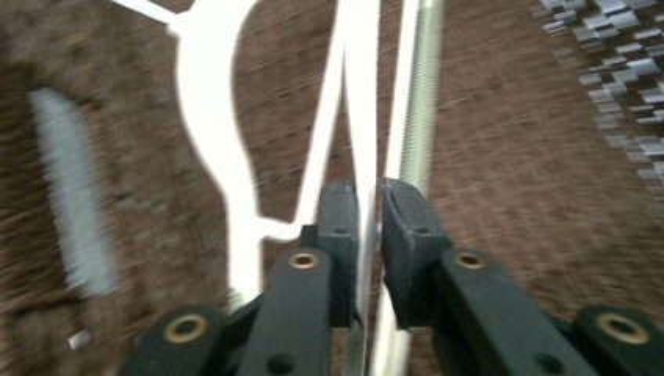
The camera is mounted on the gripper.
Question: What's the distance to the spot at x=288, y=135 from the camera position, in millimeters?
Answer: 209 millimeters

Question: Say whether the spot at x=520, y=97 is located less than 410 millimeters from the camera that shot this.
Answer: yes

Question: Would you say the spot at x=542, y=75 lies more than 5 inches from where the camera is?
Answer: yes

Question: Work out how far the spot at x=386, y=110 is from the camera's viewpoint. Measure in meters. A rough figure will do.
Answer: 0.21 meters

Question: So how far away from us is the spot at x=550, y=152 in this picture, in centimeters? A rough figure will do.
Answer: 19 centimeters

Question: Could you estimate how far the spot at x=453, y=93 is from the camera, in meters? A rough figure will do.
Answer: 0.21 meters

